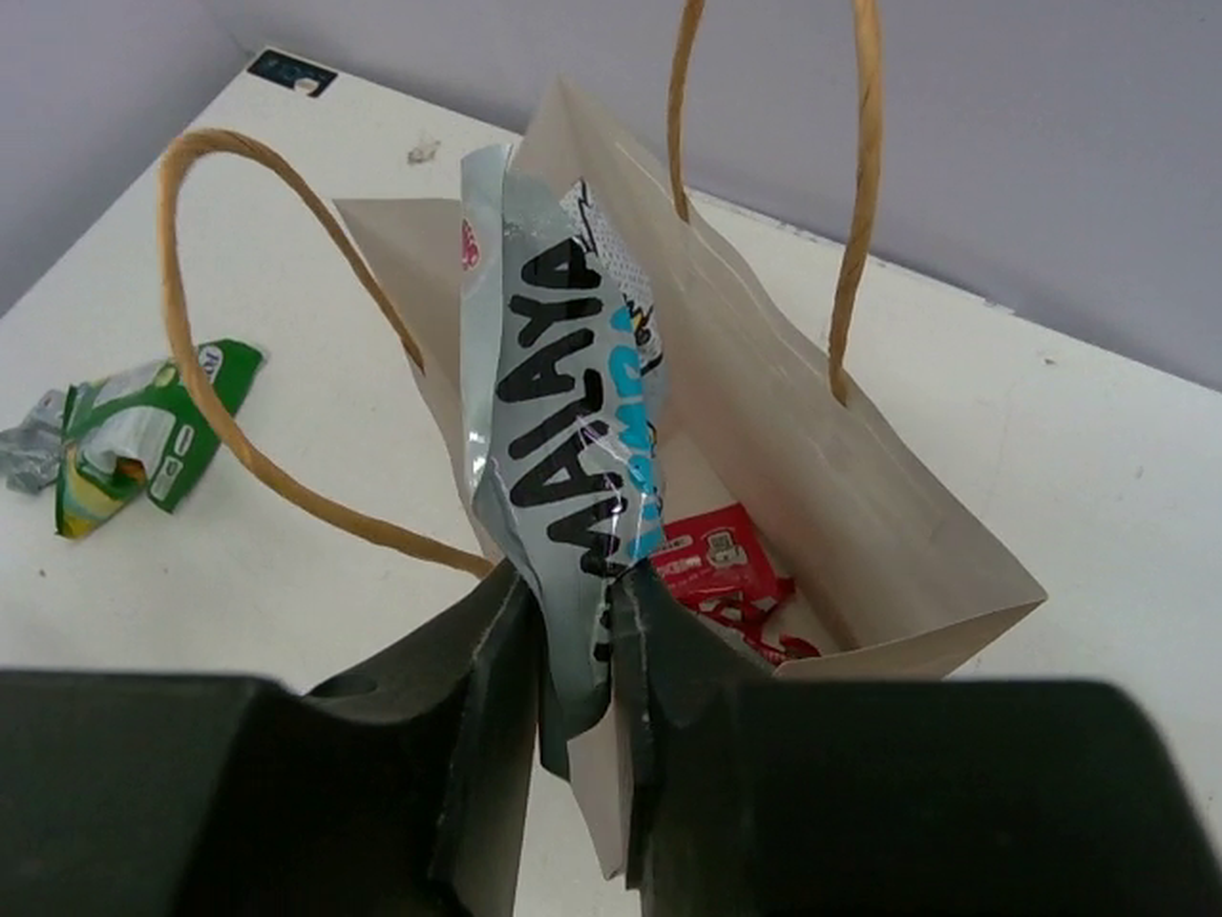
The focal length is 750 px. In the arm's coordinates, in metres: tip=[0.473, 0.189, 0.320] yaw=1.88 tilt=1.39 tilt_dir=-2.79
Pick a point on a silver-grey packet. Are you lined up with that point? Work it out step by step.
Silver-grey packet: at (554, 421)
Spot straight below the gripper: (579, 553)
Gap right in the image ≈ 0.003 m
Gap up in the image ≈ 0.010 m
Image right, in the arm's axes = (cos(yaw), sin(yaw)) = (cos(1.88), sin(1.88)) = (-0.304, 0.953)
Image up, in the arm's axes = (-sin(yaw), cos(yaw)) = (-0.953, -0.304)
Move = gap right * image right + gap up * image up = 0.003 * (-0.304, 0.953) + 0.010 * (-0.953, -0.304) = (-0.010, 0.000) m
New position = tip + move = (0.473, 0.189) + (-0.010, 0.000) = (0.463, 0.189) m
Length of the move = sqrt((-0.010)^2 + 0.000^2) = 0.010 m
Lined up (within 0.02 m)? 0.010 < 0.02, so yes
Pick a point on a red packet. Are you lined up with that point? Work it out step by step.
Red packet: at (726, 564)
Spot straight below the gripper: (579, 553)
Gap right in the image ≈ 0.017 m
Gap up in the image ≈ 0.094 m
Image right, in the arm's axes = (cos(yaw), sin(yaw)) = (cos(1.88), sin(1.88)) = (-0.304, 0.953)
Image up, in the arm's axes = (-sin(yaw), cos(yaw)) = (-0.953, -0.304)
Move = gap right * image right + gap up * image up = 0.017 * (-0.304, 0.953) + 0.094 * (-0.953, -0.304) = (-0.095, -0.012) m
New position = tip + move = (0.473, 0.189) + (-0.095, -0.012) = (0.378, 0.177) m
Length of the move = sqrt((-0.095)^2 + (-0.012)^2) = 0.096 m
Lined up (within 0.02 m)? 0.096 >= 0.02, so no
